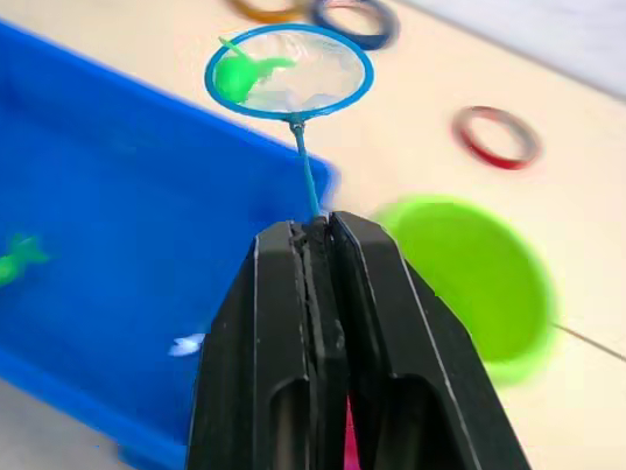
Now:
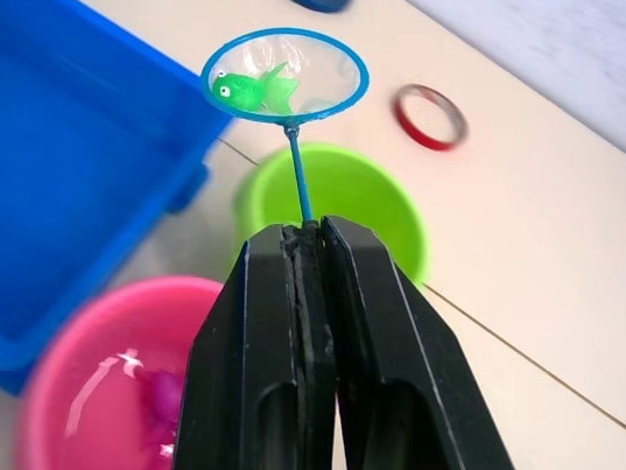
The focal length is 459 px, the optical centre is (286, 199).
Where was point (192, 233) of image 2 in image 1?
hidden
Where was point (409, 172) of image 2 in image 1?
[487, 197]
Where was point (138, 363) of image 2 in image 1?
hidden
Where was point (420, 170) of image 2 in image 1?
[498, 194]
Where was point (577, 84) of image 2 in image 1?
out of view
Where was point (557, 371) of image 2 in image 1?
out of view
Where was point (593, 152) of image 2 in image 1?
out of view
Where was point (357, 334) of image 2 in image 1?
on the gripper
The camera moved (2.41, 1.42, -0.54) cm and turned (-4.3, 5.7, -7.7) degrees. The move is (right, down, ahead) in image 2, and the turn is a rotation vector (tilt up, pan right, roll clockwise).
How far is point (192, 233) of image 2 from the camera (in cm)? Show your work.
Match in image 1: hidden, so can't triangulate
Depth ≈ 30.2 cm
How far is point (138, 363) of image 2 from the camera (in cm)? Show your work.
Match in image 1: hidden, so can't triangulate
Depth ≈ 23.8 cm
